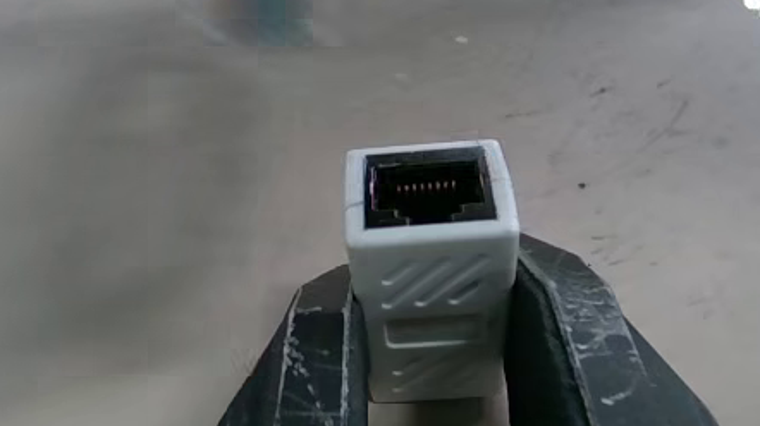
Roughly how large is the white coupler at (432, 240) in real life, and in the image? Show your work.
True span: about 3.6 cm
Edges: (425, 145), (444, 399)
Span in the image = sqrt((444 - 425)^2 + (399 - 145)^2) = 255 px
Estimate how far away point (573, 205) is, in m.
0.12
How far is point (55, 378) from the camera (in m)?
0.10
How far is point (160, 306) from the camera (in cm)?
10.9
